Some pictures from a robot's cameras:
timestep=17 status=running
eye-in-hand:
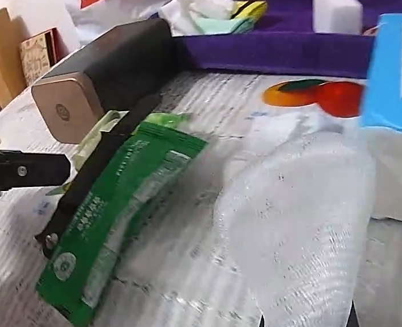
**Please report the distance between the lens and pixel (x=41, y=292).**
18.0 cm

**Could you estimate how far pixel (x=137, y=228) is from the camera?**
19.3 cm

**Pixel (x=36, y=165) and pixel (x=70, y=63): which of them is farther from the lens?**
pixel (x=70, y=63)

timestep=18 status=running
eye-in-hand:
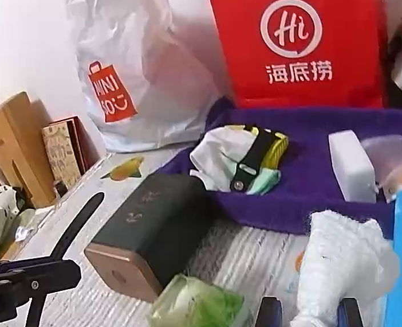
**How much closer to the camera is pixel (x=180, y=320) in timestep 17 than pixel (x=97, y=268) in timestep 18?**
19.3 cm

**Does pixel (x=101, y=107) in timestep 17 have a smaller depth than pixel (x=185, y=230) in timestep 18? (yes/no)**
yes

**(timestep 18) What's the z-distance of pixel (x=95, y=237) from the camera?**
33.6 cm

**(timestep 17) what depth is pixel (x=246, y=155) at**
22.0 cm

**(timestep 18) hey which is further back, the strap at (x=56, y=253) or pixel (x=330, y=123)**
pixel (x=330, y=123)

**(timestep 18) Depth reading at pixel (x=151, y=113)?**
54.6 cm

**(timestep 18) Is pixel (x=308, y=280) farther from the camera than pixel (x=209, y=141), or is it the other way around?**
pixel (x=209, y=141)

